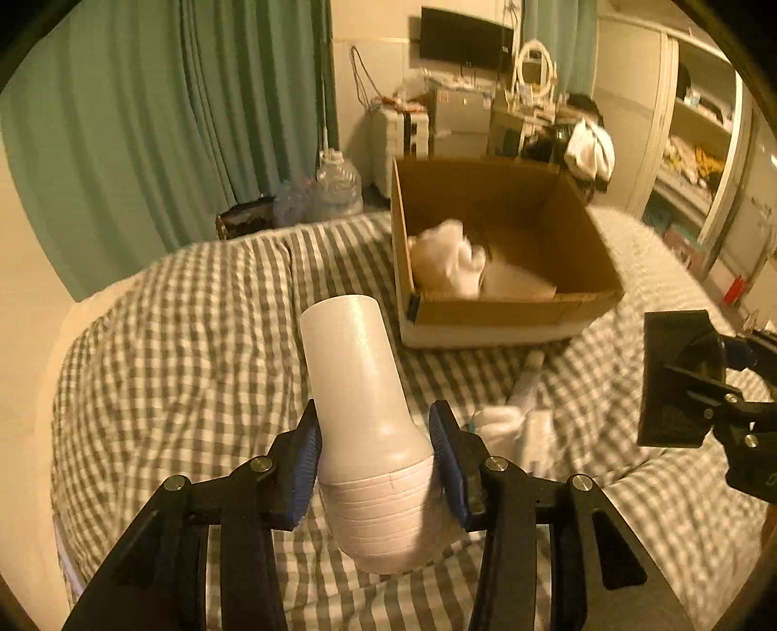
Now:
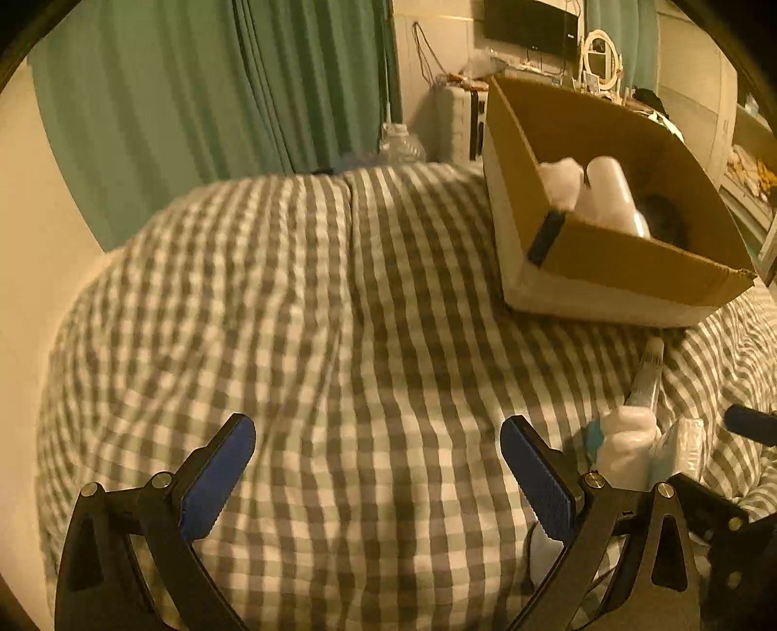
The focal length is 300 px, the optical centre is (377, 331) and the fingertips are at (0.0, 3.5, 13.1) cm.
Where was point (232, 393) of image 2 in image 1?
[227, 422]
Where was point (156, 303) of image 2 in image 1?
[159, 363]
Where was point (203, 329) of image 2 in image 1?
[198, 381]
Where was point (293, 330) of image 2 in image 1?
[260, 376]
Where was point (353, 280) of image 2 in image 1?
[297, 334]
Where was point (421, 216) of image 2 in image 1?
[343, 279]
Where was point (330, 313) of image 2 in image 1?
[283, 362]
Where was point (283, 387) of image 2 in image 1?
[259, 415]
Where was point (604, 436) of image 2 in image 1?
[476, 428]
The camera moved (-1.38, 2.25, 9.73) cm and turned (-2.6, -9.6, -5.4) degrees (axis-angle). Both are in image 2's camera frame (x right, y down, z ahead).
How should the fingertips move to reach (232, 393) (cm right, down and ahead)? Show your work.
Match in image 1: (227, 422)
Lens distortion: too large to triangulate
Estimated depth ≈ 15.8 cm
Right of the camera ≈ -8.4 cm
Down from the camera ≈ 3.6 cm
From the fingertips = (right, down, depth) − fingertips = (-8.4, 3.6, 15.8) − (0.0, 3.5, 13.1) = (-8.4, 0.1, 2.7) cm
Is that point where the fingertips would close? no
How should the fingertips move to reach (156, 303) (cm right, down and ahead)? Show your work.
Match in image 1: (159, 363)
Lens distortion: too large to triangulate
Estimated depth ≈ 17.3 cm
Right of the camera ≈ -15.9 cm
Down from the camera ≈ -2.1 cm
From the fingertips = (right, down, depth) − fingertips = (-15.9, -2.1, 17.3) − (0.0, 3.5, 13.1) = (-15.9, -5.6, 4.2) cm
Is that point where the fingertips would close? no
